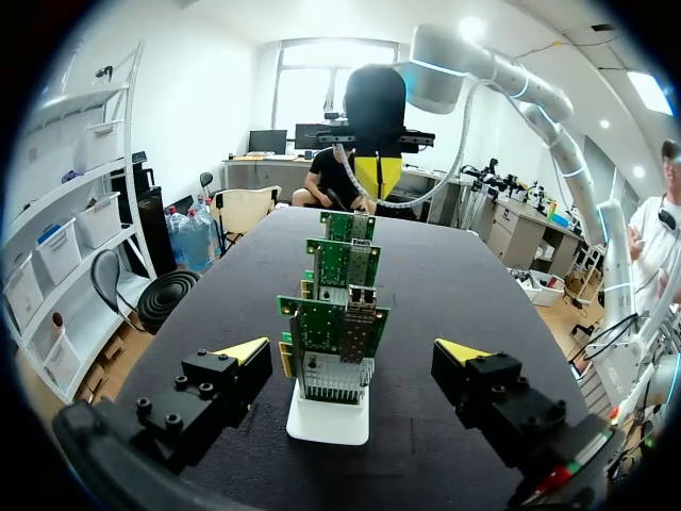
Which is the more faraway one, the spot at [278, 249] or the spot at [515, 163]? Answer: The spot at [515, 163].
What's the distance to the spot at [479, 265] from the camera position? Answer: 50.4 cm.
Does the spot at [513, 124] fall at a range of less than 100 cm from the camera? Answer: No.
Now find how far the spot at [531, 280] is from the spot at [479, 265]. Answer: 171.4 cm.
i need the depth for the spot at [453, 320] Answer: 32.9 cm.
Does the gap between the lens and the spot at [295, 367] exceed 22 cm? Answer: No.
From the spot at [295, 367], how far is the spot at [515, 163]? Answer: 345.0 cm.
